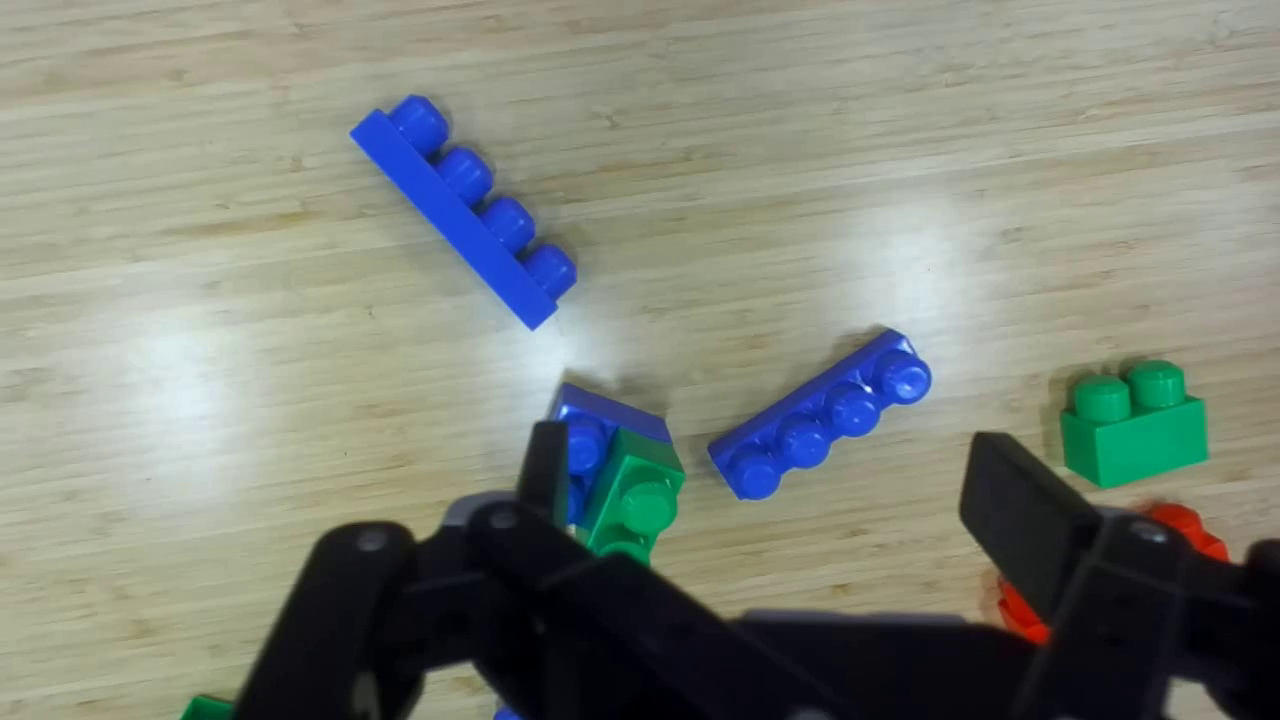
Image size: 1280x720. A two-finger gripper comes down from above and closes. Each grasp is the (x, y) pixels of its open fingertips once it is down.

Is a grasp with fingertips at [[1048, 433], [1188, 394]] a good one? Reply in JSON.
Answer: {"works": true}

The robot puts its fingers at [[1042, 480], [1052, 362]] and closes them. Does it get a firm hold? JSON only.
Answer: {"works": false, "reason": "slips"}

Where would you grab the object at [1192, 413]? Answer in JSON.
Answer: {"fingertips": [[1064, 362], [1074, 488]]}

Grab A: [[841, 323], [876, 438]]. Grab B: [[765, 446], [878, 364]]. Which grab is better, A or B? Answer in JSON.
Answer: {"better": "A", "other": "too_narrow"}

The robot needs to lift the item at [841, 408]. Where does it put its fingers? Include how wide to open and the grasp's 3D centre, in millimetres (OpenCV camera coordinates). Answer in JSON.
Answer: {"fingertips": [[754, 378], [868, 443]], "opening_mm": 79, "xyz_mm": [98, 27, 418]}

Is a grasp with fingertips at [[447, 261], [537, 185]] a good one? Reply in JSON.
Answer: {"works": true}

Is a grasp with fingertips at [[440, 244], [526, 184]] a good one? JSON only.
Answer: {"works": true}

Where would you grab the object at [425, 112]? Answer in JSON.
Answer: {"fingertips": [[436, 246], [520, 170]]}

